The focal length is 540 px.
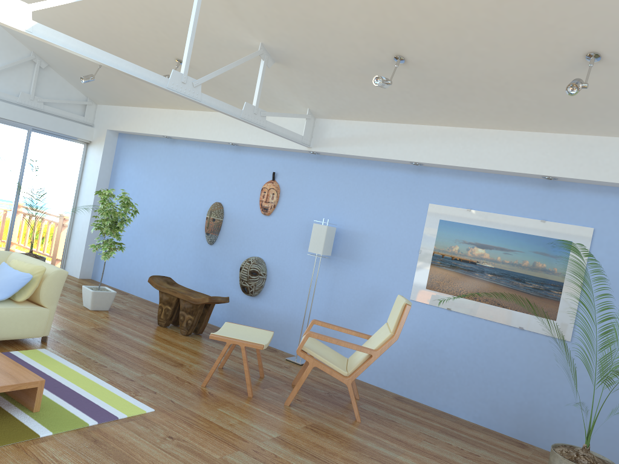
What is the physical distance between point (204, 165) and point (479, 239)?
3645mm

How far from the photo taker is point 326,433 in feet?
12.5

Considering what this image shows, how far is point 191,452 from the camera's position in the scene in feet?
10.3

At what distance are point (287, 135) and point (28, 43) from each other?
398 centimetres

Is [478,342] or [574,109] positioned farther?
[478,342]

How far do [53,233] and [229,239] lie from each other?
3.04 m

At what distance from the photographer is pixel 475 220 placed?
485cm

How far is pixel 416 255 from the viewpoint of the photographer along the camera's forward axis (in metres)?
5.14

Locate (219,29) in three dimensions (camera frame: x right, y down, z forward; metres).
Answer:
(-0.82, -1.85, 4.91)

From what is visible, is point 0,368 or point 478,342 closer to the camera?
point 0,368

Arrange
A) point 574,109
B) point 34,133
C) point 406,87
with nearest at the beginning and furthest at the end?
point 574,109, point 406,87, point 34,133

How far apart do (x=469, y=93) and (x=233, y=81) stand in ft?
8.38

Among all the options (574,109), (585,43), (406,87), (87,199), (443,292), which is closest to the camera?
(585,43)

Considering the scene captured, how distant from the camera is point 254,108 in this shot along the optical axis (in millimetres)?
4905

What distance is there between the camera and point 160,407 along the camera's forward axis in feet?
12.2

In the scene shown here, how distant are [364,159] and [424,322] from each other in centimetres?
176

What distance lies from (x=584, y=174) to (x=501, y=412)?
210 centimetres

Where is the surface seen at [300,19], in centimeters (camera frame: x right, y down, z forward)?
(-8, -171, 432)

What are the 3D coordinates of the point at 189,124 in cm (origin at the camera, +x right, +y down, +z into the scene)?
(-152, -136, 678)

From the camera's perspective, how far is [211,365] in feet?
16.1

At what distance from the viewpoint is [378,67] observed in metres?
4.49

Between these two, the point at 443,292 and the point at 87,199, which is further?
the point at 87,199

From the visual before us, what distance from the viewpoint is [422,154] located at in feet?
16.4
